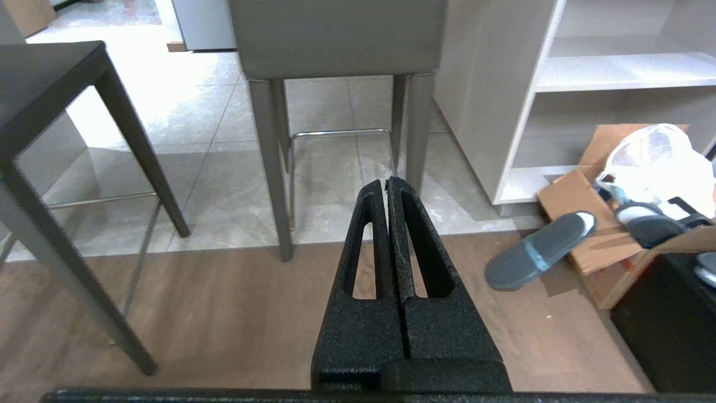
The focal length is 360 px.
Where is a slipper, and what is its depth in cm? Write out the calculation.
Position in the image: (528, 259)
Opposite edges: (488, 284), (594, 217)
Apparent span = √((594 - 488)² + (284 - 217)²) = 125 px
Physical span ≈ 29.4 cm
Distance = focal length × physical span / apparent span = 360 × 29.4 / 125 = 84.7 cm
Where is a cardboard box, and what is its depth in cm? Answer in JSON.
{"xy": [610, 259], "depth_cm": 77.9}
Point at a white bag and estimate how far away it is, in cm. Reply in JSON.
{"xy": [657, 171], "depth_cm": 86.9}
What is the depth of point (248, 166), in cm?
134.2
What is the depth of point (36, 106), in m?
0.522
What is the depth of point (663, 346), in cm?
73.0
